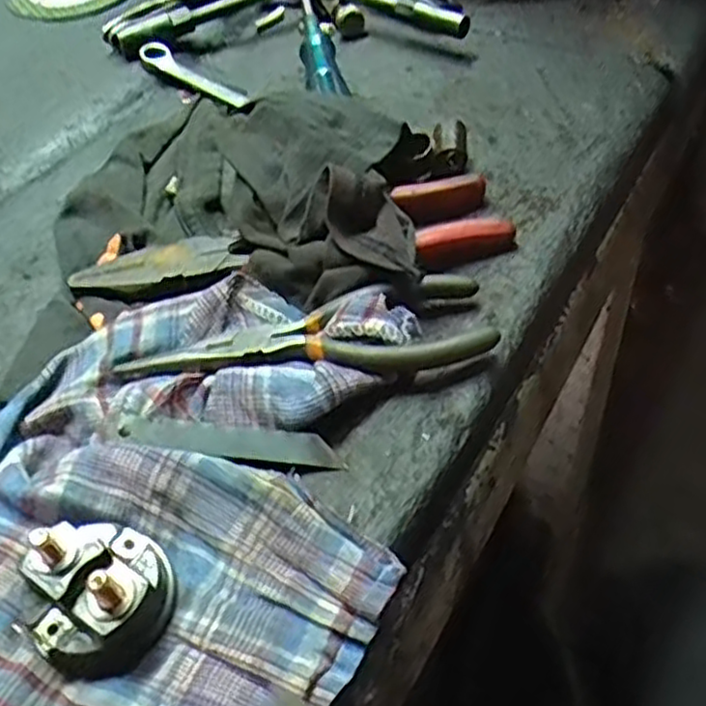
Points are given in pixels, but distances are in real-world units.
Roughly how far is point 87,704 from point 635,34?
1.543ft

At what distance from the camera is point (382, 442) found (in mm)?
282

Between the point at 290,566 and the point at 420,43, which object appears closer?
the point at 290,566

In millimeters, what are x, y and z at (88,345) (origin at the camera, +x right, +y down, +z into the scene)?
(-112, -3, 313)

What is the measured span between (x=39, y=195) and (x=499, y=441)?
27.9cm

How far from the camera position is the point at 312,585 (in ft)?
0.786

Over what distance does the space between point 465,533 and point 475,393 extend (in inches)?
2.47

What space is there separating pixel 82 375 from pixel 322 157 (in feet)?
0.474

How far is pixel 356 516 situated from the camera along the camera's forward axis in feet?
0.855

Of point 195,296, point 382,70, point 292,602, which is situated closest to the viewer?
point 292,602

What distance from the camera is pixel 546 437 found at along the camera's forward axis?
23.67 inches

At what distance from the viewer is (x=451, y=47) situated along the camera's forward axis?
472 mm

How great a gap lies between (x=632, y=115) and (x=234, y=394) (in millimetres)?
283

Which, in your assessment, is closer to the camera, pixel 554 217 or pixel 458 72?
pixel 554 217

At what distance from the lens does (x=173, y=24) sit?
0.492 meters

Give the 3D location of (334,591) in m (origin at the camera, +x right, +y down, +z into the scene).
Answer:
(-0.006, 0.079, 0.238)

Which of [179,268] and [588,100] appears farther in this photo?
[588,100]

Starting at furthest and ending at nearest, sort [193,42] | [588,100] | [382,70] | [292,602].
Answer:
[193,42] > [382,70] > [588,100] > [292,602]

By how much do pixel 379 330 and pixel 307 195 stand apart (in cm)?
8.2

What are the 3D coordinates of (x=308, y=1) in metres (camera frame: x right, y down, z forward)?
(-0.030, -0.239, 0.512)

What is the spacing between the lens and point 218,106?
1.480 ft

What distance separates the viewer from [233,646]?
0.745 feet

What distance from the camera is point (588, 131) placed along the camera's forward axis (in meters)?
0.405
